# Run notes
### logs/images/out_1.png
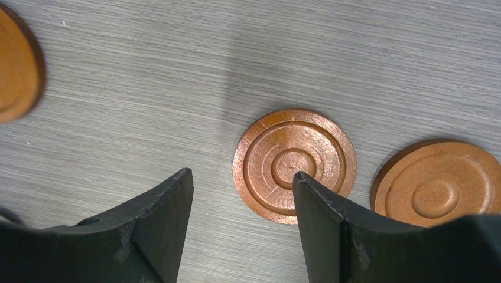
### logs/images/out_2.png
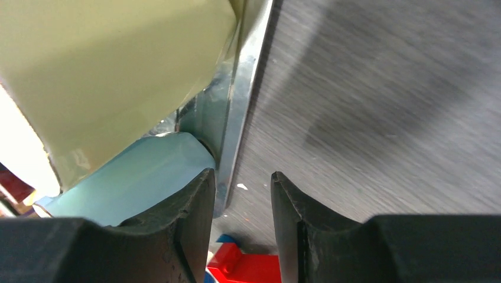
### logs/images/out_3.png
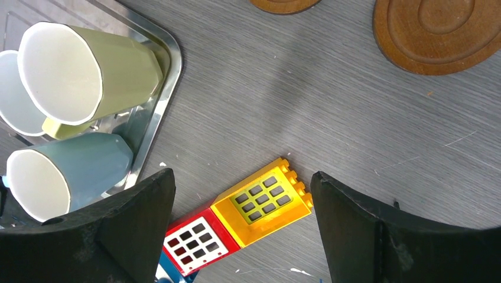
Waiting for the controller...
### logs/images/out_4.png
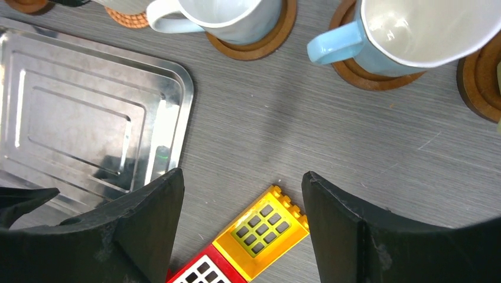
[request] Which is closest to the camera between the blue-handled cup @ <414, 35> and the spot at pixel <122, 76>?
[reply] blue-handled cup @ <414, 35>
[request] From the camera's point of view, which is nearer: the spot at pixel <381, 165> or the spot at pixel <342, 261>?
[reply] spot at pixel <342, 261>
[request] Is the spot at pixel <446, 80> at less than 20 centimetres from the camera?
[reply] no
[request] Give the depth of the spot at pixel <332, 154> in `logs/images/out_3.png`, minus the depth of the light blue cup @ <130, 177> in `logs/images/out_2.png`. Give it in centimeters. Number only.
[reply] 10.5
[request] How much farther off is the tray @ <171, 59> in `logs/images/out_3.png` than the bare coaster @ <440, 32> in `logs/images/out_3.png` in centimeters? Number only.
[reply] 7.7
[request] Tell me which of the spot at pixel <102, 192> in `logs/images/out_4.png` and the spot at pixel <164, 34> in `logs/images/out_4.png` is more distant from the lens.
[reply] spot at pixel <102, 192> in `logs/images/out_4.png`
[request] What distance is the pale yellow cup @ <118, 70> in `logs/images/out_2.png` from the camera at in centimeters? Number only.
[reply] 8.1
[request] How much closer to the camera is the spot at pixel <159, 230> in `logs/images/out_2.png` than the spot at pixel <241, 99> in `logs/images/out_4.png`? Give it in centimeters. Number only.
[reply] 24.8
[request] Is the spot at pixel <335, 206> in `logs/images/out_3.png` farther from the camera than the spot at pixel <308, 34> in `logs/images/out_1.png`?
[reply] no
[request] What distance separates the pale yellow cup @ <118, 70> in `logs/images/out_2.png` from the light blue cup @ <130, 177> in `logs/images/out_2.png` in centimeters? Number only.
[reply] 11.4
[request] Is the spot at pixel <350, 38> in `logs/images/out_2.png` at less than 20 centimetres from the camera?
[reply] yes
